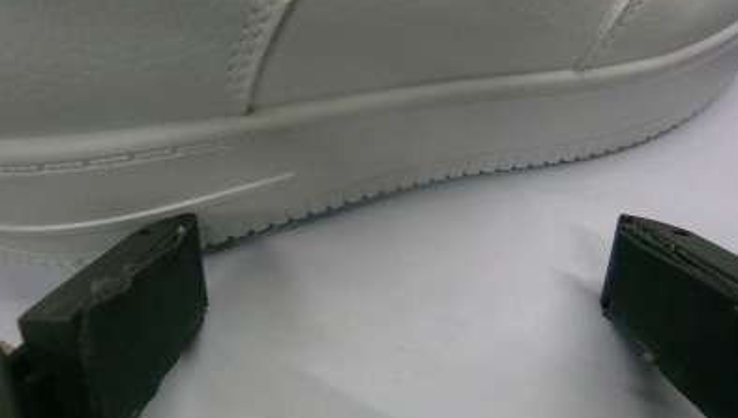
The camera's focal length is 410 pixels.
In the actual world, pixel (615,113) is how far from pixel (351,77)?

About 3.1 in

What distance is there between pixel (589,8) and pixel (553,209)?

About 2.1 in

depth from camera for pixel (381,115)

About 3.4 in

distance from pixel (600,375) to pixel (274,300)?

About 3.0 in

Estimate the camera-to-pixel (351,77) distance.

About 3.0 in

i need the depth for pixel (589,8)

About 3.3 in

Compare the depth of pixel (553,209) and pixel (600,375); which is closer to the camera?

Pixel (600,375)

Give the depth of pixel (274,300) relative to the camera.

About 3.9 in

